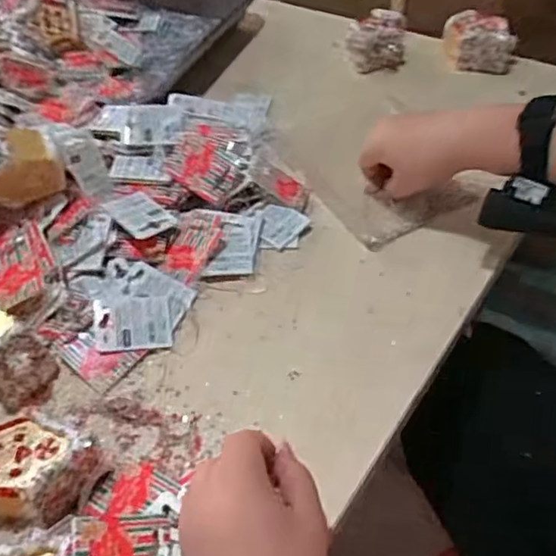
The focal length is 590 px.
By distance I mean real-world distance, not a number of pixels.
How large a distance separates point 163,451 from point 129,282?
5.98 inches

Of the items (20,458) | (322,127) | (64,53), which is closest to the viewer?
(20,458)

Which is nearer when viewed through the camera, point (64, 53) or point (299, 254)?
point (299, 254)

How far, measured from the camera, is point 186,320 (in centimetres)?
48.8

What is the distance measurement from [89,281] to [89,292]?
0.01 m

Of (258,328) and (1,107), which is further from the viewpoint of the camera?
(1,107)

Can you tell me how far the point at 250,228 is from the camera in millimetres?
542

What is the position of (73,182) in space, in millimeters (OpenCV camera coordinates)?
(-190, -89, 547)

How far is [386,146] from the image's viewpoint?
1.688 feet

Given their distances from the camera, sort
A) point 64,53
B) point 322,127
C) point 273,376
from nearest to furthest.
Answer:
point 273,376, point 322,127, point 64,53

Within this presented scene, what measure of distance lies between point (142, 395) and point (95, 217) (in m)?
0.17

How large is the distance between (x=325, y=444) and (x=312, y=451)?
0.40 inches

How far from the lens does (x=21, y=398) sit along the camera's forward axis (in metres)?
0.44

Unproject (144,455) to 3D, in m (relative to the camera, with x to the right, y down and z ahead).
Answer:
(-0.094, 0.125, 0.410)

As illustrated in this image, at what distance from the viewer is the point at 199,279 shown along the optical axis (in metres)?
0.51

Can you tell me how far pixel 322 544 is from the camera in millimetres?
324

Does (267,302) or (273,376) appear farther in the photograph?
(267,302)

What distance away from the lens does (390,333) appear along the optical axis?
1.559ft

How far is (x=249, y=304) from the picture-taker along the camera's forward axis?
0.50 meters

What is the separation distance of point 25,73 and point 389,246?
422mm

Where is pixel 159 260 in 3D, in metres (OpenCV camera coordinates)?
(-0.106, -0.015, 0.526)

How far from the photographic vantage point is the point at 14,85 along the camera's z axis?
632 mm

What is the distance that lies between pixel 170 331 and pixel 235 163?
0.595ft
